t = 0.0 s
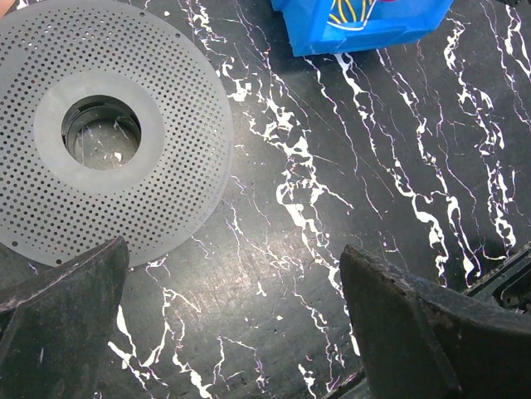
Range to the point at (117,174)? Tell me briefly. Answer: About 9.8 inches.
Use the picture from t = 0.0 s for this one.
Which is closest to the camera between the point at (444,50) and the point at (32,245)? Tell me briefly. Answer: Going with the point at (32,245).
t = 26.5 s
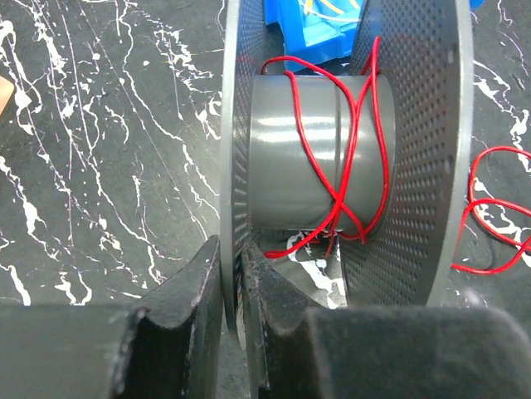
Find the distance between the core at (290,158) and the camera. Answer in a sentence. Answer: That's 6.2 inches.
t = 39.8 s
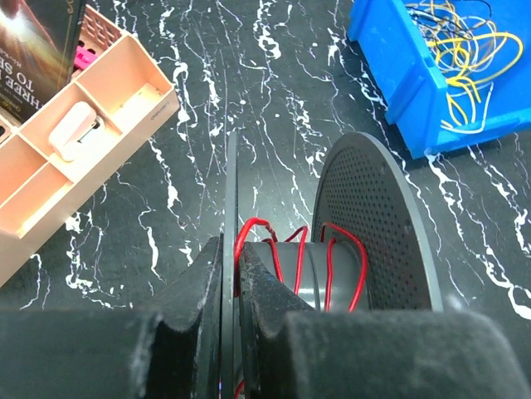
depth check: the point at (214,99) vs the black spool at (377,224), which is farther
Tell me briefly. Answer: Farther: the point at (214,99)
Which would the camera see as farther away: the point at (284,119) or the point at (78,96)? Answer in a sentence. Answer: That would be the point at (284,119).
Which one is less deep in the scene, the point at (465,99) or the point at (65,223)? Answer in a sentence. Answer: The closer one is the point at (65,223).
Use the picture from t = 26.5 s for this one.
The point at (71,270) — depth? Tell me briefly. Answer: 11.4 inches.
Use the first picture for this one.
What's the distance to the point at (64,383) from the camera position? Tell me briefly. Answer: Close to 3.6 inches.
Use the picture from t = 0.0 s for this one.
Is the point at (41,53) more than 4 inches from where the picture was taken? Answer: Yes.
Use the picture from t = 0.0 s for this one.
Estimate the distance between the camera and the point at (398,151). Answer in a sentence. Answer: It's 16.8 inches away.
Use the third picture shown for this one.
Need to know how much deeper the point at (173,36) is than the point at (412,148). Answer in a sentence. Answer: The point at (173,36) is 2.7 inches farther back.
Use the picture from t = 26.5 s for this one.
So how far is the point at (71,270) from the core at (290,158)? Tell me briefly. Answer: Estimated: 9.2 inches.
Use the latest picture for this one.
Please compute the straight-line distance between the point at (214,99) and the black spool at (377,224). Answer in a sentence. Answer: It's about 14.5 inches.
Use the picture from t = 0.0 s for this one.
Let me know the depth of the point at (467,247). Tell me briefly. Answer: Somewhere near 17.9 inches.
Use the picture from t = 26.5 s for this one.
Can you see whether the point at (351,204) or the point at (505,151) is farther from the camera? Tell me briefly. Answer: The point at (505,151), I'd say.
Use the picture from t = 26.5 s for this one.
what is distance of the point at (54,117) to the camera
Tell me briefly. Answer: Roughly 12.2 inches.
